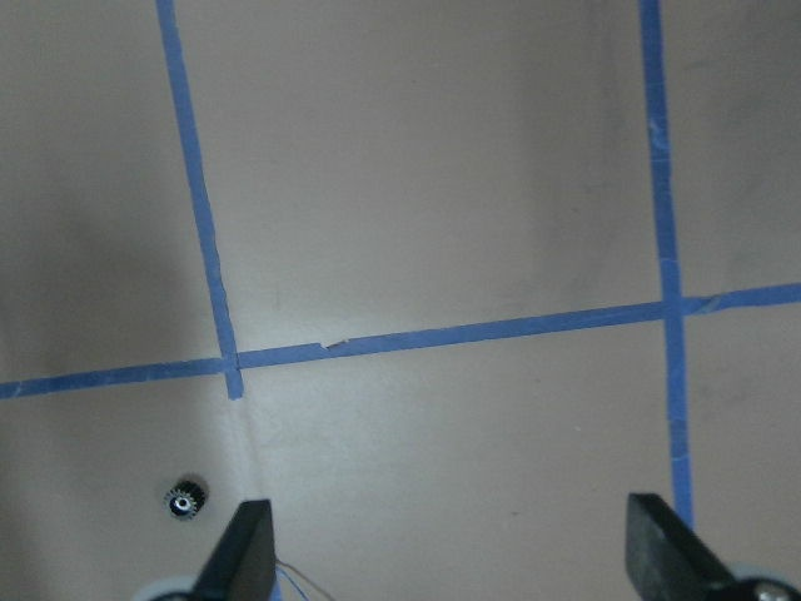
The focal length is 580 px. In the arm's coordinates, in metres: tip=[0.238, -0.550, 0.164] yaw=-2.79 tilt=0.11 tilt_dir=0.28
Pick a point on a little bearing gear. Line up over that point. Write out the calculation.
Little bearing gear: at (184, 500)
Where the gripper would land: (458, 372)
Offset right in the image ≈ -0.168 m
Offset up in the image ≈ -0.081 m
Image right, in the arm's axes = (cos(yaw), sin(yaw)) = (cos(-2.79), sin(-2.79)) = (-0.939, -0.344)
Image up, in the arm's axes = (-sin(yaw), cos(yaw)) = (0.344, -0.939)
Move = offset right × image right + offset up × image up = -0.168 × (-0.939, -0.344) + (-0.081) × (0.344, -0.939) = (0.130, 0.134) m
Goal = tip + move = (0.238, -0.550) + (0.130, 0.134) = (0.368, -0.416) m
Distance to move = √(0.130² + 0.134²) = 0.187 m
Lined up before moving (within 0.02 m)? 0.187 ≥ 0.02, so no
